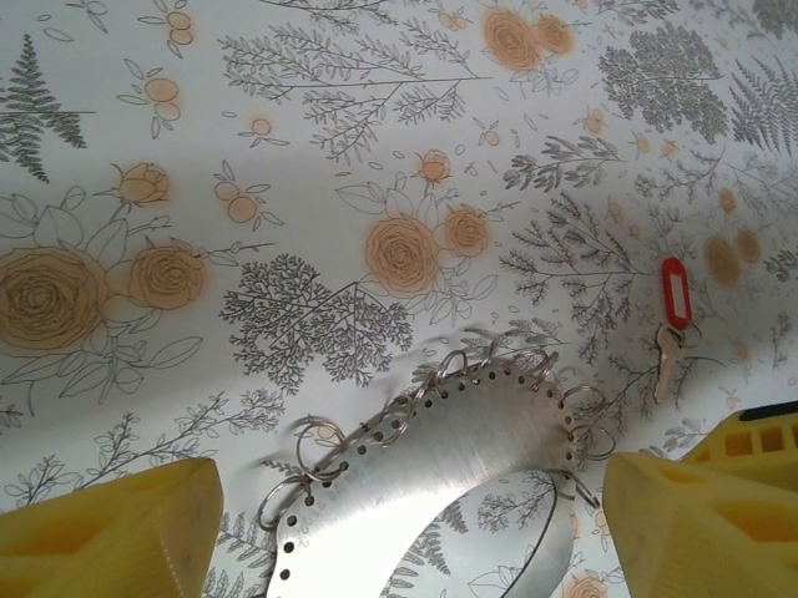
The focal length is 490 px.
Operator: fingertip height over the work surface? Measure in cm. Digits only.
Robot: 11.9
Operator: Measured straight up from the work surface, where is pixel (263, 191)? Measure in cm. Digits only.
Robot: 0.0
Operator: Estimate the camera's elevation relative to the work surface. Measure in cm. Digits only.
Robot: 20.8
